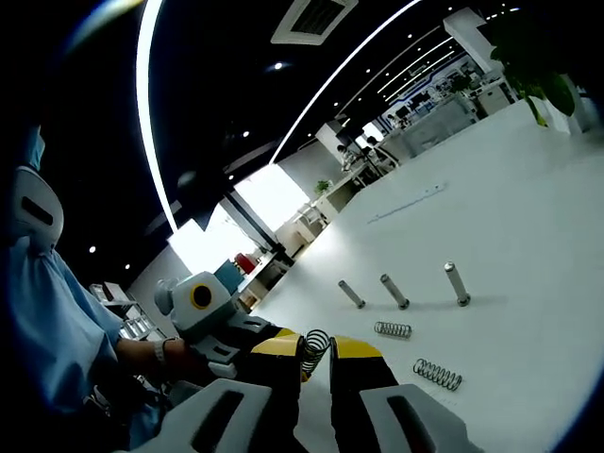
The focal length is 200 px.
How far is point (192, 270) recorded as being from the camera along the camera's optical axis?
4.029 meters

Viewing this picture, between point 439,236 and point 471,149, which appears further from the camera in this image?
point 471,149

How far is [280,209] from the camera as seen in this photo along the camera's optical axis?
5106 mm

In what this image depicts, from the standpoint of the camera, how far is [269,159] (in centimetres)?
503.7

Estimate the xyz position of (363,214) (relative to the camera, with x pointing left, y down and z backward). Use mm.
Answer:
(-212, -103, -774)

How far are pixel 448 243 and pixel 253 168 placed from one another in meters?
5.342

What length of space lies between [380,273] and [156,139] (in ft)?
10.054

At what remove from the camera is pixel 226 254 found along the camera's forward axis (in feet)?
14.221

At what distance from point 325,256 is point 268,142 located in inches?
181.31

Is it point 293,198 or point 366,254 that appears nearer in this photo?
point 366,254

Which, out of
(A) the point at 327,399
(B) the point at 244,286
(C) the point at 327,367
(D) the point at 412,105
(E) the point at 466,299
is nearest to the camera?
(E) the point at 466,299

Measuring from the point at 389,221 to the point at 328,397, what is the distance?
1.510 ft

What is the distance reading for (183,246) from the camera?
4025 millimetres

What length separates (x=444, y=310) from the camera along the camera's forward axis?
18.2cm

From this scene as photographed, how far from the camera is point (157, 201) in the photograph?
299.6cm

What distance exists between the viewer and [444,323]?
16.9 centimetres

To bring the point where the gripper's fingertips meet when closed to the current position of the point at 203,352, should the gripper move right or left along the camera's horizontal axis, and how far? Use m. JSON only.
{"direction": "left", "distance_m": 0.109}

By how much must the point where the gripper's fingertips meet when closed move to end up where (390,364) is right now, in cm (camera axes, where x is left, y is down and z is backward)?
(-8.5, 7.7, -5.5)

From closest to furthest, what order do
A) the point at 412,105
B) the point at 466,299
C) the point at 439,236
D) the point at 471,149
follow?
the point at 466,299 < the point at 439,236 < the point at 471,149 < the point at 412,105

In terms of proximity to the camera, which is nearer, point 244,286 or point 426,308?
point 426,308

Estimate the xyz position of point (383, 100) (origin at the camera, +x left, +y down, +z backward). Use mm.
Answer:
(-1058, -2034, -2246)

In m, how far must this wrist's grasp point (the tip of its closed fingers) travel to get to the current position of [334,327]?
0.217

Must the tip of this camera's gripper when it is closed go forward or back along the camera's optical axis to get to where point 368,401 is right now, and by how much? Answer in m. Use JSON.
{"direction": "back", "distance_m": 0.079}

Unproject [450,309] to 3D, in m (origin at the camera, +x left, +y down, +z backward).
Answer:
(-0.159, 0.078, -0.177)

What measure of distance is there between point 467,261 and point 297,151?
5776mm

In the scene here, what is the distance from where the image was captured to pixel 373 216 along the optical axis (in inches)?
26.25

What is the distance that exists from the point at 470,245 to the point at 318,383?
0.288 meters
